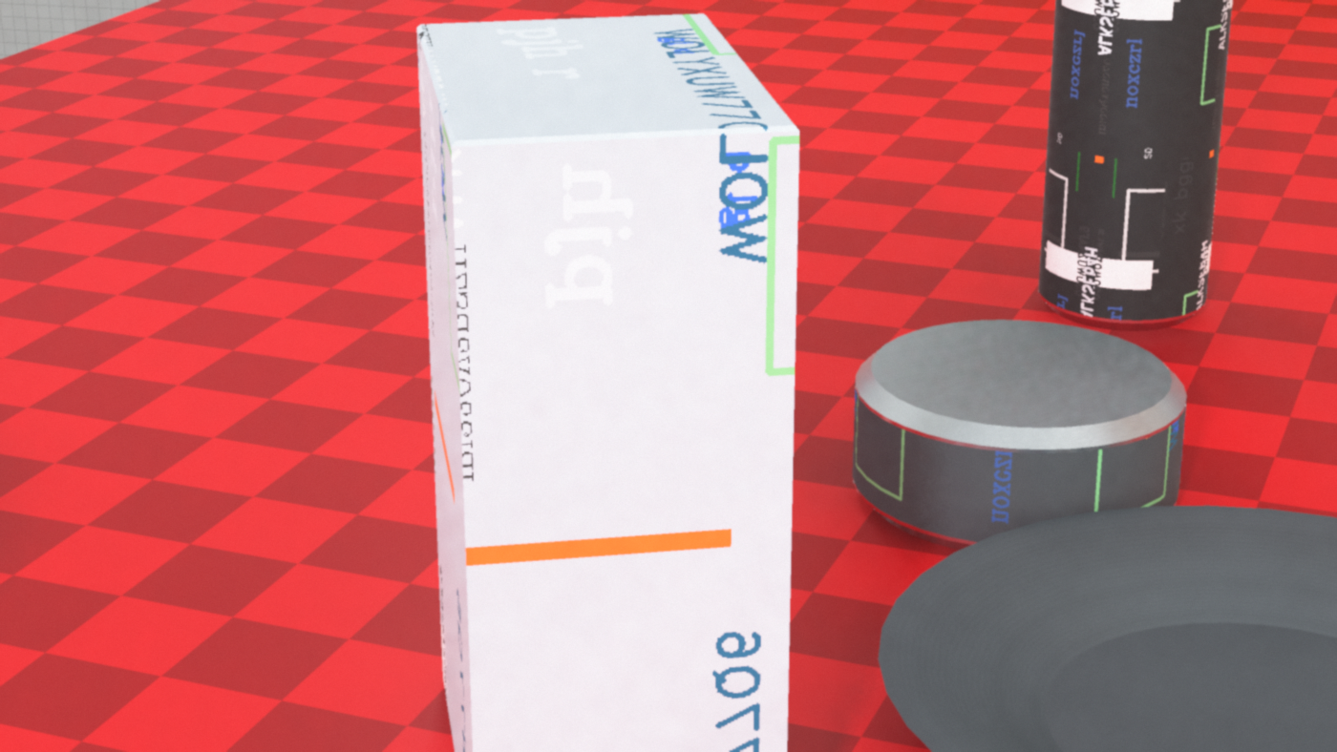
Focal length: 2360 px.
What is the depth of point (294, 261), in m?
0.80
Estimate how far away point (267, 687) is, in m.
0.53
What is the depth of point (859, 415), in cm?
60.5
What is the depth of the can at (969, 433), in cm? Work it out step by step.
Real span: about 8.3 cm
Opposite edges: (854, 430), (1183, 440)
Apparent span = sqrt((1183 - 854)^2 + (440 - 430)^2) = 329 px
Depth = focal length * real span / apparent span = 2360 * 8.3 / 329 = 59.5 cm
